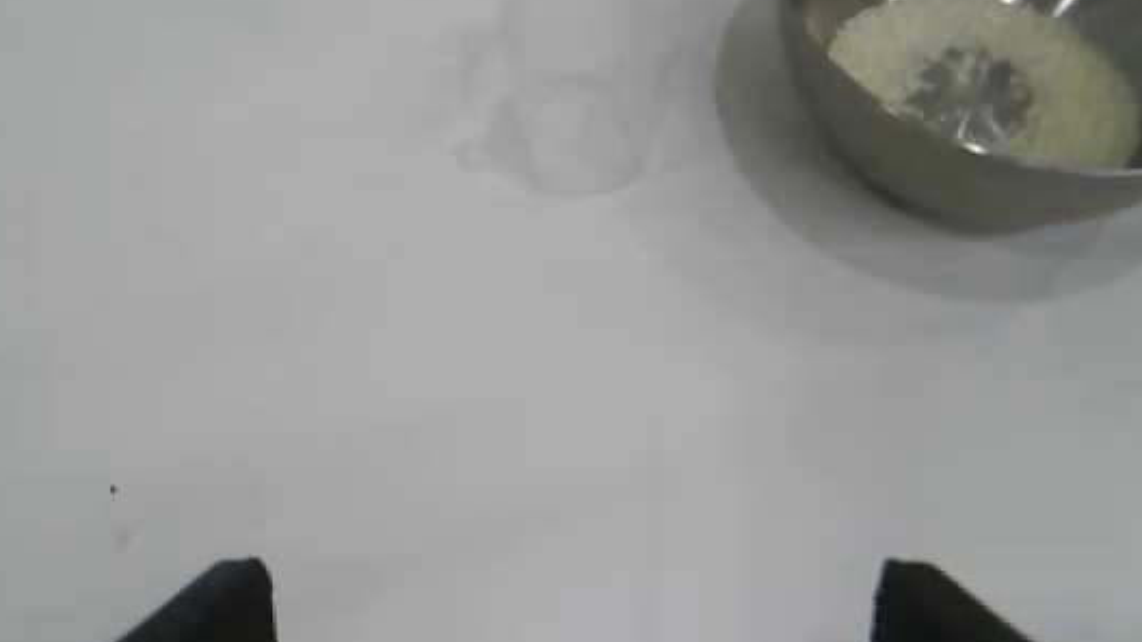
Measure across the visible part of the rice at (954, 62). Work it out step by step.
Real size ≈ 13.3 cm
Endpoints: (843, 25), (1141, 124)
Size in pixels = √((1141 - 843)² + (124 - 25)²) = 314 px
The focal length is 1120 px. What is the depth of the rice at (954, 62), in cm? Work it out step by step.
Depth = focal length · real size / size in pixels = 1120 · 13.3 / 314 = 47.4 cm
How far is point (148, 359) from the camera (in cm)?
43.4
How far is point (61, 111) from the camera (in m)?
0.488
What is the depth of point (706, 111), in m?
0.494
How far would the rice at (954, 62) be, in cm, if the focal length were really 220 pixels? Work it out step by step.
Depth = focal length · real size / size in pixels = 220 · 13.3 / 314 = 9.3 cm
